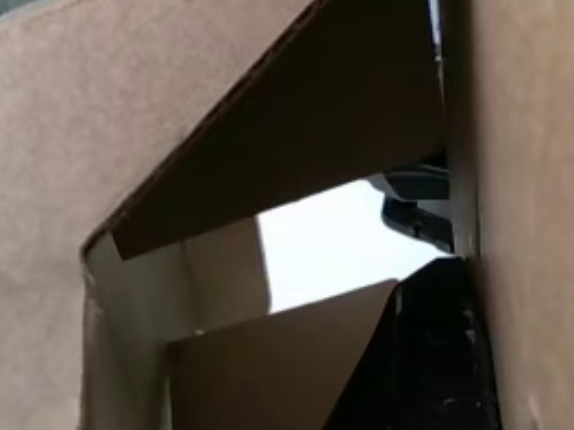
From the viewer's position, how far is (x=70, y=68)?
0.066 meters

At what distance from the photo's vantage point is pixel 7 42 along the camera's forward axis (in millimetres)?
69

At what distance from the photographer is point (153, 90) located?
64 millimetres

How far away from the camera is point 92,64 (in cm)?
6.5

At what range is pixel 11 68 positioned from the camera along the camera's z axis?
0.221 feet

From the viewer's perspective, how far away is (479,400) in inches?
2.68

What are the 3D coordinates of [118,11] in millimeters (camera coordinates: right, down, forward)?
(-12, -15, 66)

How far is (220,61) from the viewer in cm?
6.3

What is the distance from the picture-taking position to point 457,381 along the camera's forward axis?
0.228 ft

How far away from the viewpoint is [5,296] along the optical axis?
0.061 metres
